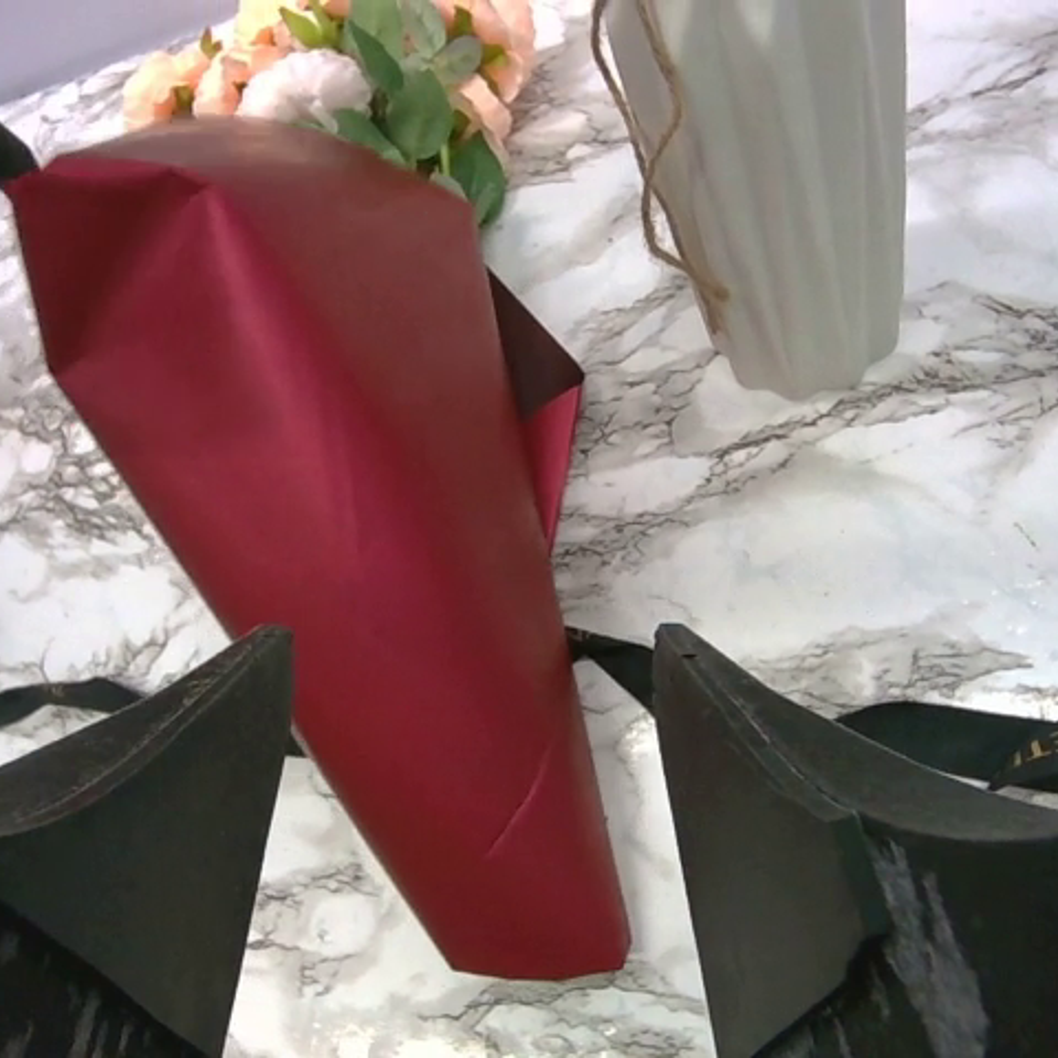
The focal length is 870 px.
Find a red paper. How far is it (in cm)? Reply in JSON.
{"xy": [270, 329], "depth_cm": 27.5}
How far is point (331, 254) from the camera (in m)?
0.31
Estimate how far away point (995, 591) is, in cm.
32.6
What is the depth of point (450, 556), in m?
0.31
